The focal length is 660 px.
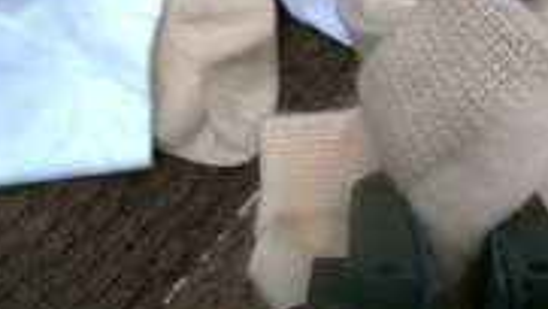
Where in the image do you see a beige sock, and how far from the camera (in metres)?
(461, 122), 0.086 metres

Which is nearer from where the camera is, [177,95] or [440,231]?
[440,231]

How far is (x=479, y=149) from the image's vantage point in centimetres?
8.7

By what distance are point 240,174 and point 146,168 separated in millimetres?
43

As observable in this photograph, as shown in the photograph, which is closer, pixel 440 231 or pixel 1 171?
pixel 440 231

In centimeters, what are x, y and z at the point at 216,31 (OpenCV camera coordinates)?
(-2.4, -5.4, 30.0)

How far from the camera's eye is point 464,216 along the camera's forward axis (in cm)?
8.8

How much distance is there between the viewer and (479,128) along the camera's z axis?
0.086 m

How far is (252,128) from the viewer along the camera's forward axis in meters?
0.305

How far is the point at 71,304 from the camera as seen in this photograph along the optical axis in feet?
1.009

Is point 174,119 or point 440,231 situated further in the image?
point 174,119

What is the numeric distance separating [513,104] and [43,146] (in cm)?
24.7

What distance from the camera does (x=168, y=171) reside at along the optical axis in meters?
0.312

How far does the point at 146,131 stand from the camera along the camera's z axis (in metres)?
0.294

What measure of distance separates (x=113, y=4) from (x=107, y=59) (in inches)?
0.91

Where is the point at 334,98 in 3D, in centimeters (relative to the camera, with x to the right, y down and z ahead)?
(3.0, -2.7, 31.7)

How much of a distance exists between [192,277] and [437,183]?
0.752 feet

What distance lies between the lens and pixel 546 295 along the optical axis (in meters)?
0.069
